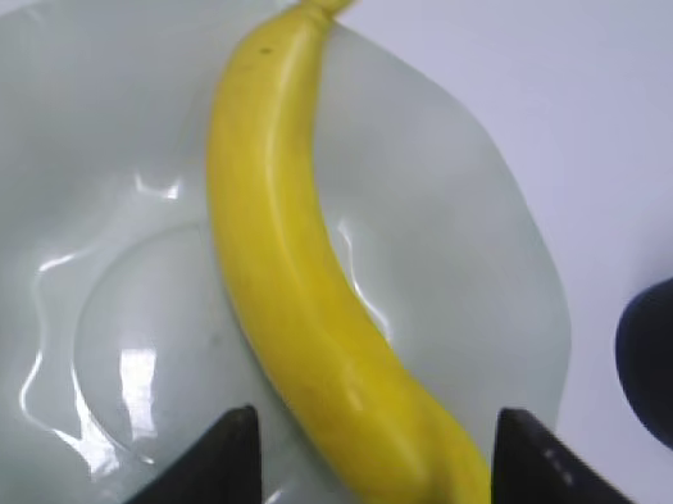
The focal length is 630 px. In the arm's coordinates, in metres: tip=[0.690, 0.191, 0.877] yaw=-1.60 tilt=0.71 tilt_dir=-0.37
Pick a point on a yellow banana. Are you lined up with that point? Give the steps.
Yellow banana: at (300, 296)
Where the gripper would land if lowered vertically: (287, 471)
Error right in the picture ≈ -0.004 m
Error up in the picture ≈ 0.050 m
Picture right, in the arm's axes = (cos(yaw), sin(yaw)) = (cos(-1.60), sin(-1.60)) = (-0.029, -1.000)
Picture up, in the arm's axes = (-sin(yaw), cos(yaw)) = (1.000, -0.029)
Move = error right × picture right + error up × picture up = -0.004 × (-0.029, -1.000) + 0.050 × (1.000, -0.029) = (0.050, 0.003) m
Target = tip + move = (0.690, 0.191) + (0.050, 0.003) = (0.740, 0.194) m
Length of the move = √(0.050² + 0.003²) = 0.050 m
Lined up (within 0.02 m)? 0.050 ≥ 0.02, so no
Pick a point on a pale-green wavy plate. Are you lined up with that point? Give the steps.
Pale-green wavy plate: at (81, 191)
Where the gripper would land if lowered vertically: (287, 471)
Error right in the picture ≈ -0.076 m
Error up in the picture ≈ 0.090 m
Picture right, in the arm's axes = (cos(yaw), sin(yaw)) = (cos(-1.60), sin(-1.60)) = (-0.029, -1.000)
Picture up, in the arm's axes = (-sin(yaw), cos(yaw)) = (1.000, -0.029)
Move = error right × picture right + error up × picture up = -0.076 × (-0.029, -1.000) + 0.090 × (1.000, -0.029) = (0.092, 0.073) m
Target = tip + move = (0.690, 0.191) + (0.092, 0.073) = (0.782, 0.264) m
Length of the move = √(0.092² + 0.073²) = 0.117 m
Lined up (within 0.02 m)? 0.117 ≥ 0.02, so no
